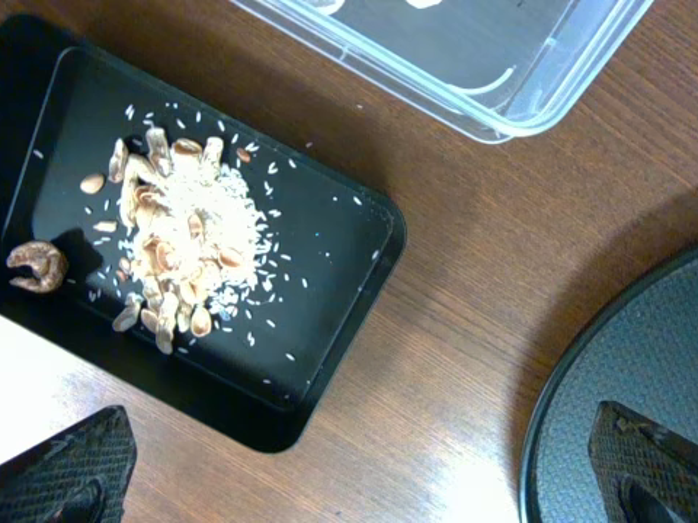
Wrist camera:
Q: Point <38, 474> is how far from the camera?
a) 0.048 m
b) 0.032 m
c) 0.070 m
A: c) 0.070 m
Q: please estimate depth for point <149, 388>
a) 0.186 m
b) 0.884 m
c) 0.313 m
d) 0.526 m
A: c) 0.313 m
Q: what's the real distance point <543, 42> to point <38, 474>
a) 0.301 m
b) 0.183 m
A: a) 0.301 m
Q: From where this photo was taken, how far away is point <281, 374>?
a) 0.339 m
b) 0.492 m
A: a) 0.339 m
Q: Please verify whether the lens is less than 0.7 m from point <323, 260>.
a) No
b) Yes
A: b) Yes
